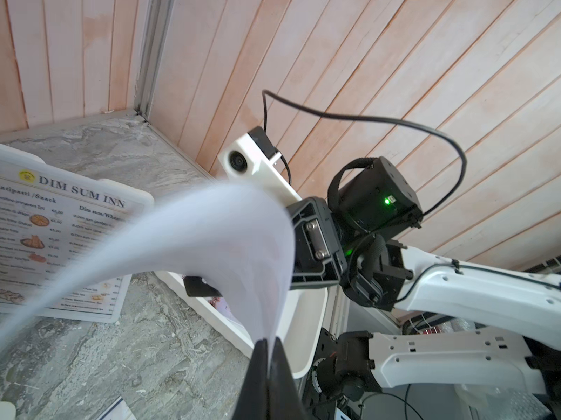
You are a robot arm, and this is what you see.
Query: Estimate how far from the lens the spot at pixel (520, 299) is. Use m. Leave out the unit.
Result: 0.260
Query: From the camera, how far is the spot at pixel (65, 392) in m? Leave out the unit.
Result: 0.274
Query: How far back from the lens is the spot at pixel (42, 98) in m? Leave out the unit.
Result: 0.449
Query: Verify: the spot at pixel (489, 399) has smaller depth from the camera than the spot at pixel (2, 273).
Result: nope
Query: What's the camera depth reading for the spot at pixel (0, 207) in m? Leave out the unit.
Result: 0.223
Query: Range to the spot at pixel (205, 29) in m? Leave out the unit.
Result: 0.545
